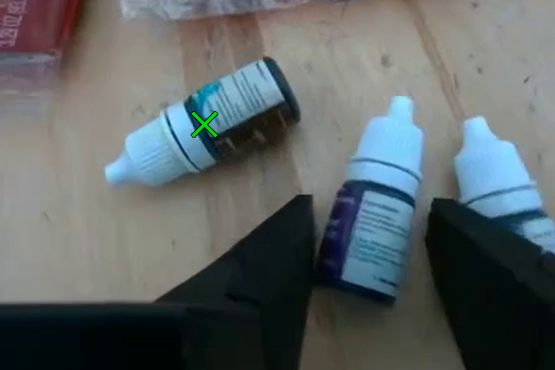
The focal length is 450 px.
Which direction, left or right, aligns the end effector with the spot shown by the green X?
left
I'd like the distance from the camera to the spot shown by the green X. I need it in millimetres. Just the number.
99
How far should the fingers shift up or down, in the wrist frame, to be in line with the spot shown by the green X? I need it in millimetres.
24 up
